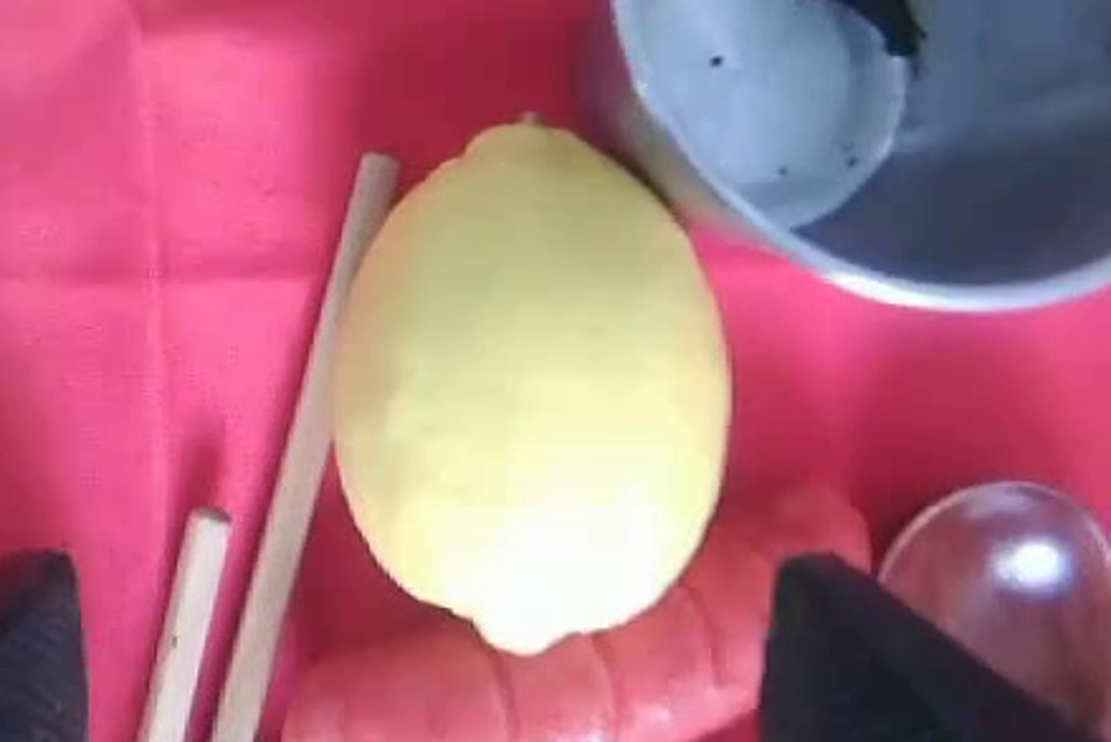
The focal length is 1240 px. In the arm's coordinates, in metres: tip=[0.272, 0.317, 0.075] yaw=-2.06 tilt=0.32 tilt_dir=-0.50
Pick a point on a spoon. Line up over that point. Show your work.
Spoon: at (1005, 586)
Spot straight below the gripper: (424, 542)
Gap right in the picture ≈ 0.097 m
Gap up in the picture ≈ -0.015 m
Picture right, in the arm's axes = (cos(yaw), sin(yaw)) = (cos(-2.06), sin(-2.06)) = (-0.470, -0.883)
Picture up, in the arm's axes = (-sin(yaw), cos(yaw)) = (0.883, -0.470)
Move = gap right × picture right + gap up × picture up = 0.097 × (-0.470, -0.883) + (-0.015) × (0.883, -0.470) = (-0.059, -0.079) m
Goal = tip + move = (0.272, 0.317) + (-0.059, -0.079) = (0.213, 0.238) m
Length of the move = √((-0.059)² + (-0.079)²) = 0.099 m
Lined up already (within 0.02 m)? 0.099 ≥ 0.02, so no
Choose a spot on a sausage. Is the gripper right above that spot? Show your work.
Sausage: at (552, 710)
Spot straight below the gripper: (424, 542)
Gap right in the picture ≈ 0.020 m
Gap up in the picture ≈ -0.029 m
Picture right, in the arm's axes = (cos(yaw), sin(yaw)) = (cos(-2.06), sin(-2.06)) = (-0.470, -0.883)
Picture up, in the arm's axes = (-sin(yaw), cos(yaw)) = (0.883, -0.470)
Move = gap right × picture right + gap up × picture up = 0.020 × (-0.470, -0.883) + (-0.029) × (0.883, -0.470) = (-0.035, -0.004) m
Goal = tip + move = (0.272, 0.317) + (-0.035, -0.004) = (0.237, 0.313) m
Length of the move = √((-0.035)² + (-0.004)²) = 0.035 m
Lined up (within 0.02 m)? 0.035 ≥ 0.02, so no
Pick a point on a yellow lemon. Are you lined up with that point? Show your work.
Yellow lemon: at (532, 383)
Spot straight below the gripper: (424, 542)
Gap right in the picture ≈ 0.013 m
Gap up in the picture ≈ 0.020 m
Picture right, in the arm's axes = (cos(yaw), sin(yaw)) = (cos(-2.06), sin(-2.06)) = (-0.470, -0.883)
Picture up, in the arm's axes = (-sin(yaw), cos(yaw)) = (0.883, -0.470)
Move = gap right × picture right + gap up × picture up = 0.013 × (-0.470, -0.883) + 0.020 × (0.883, -0.470) = (0.012, -0.021) m
Goal = tip + move = (0.272, 0.317) + (0.012, -0.021) = (0.284, 0.296) m
Length of the move = √(0.012² + (-0.021)²) = 0.024 m
Lined up (within 0.02 m)? 0.024 ≥ 0.02, so no
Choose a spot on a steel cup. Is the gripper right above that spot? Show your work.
Steel cup: at (932, 18)
Spot straight below the gripper: (424, 542)
Gap right in the picture ≈ 0.080 m
Gap up in the picture ≈ 0.077 m
Picture right, in the arm's axes = (cos(yaw), sin(yaw)) = (cos(-2.06), sin(-2.06)) = (-0.470, -0.883)
Picture up, in the arm's axes = (-sin(yaw), cos(yaw)) = (0.883, -0.470)
Move = gap right × picture right + gap up × picture up = 0.080 × (-0.470, -0.883) + 0.077 × (0.883, -0.470) = (0.030, -0.107) m
Goal = tip + move = (0.272, 0.317) + (0.030, -0.107) = (0.302, 0.210) m
Length of the move = √(0.030² + (-0.107)²) = 0.111 m
Lined up (within 0.02 m)? 0.111 ≥ 0.02, so no
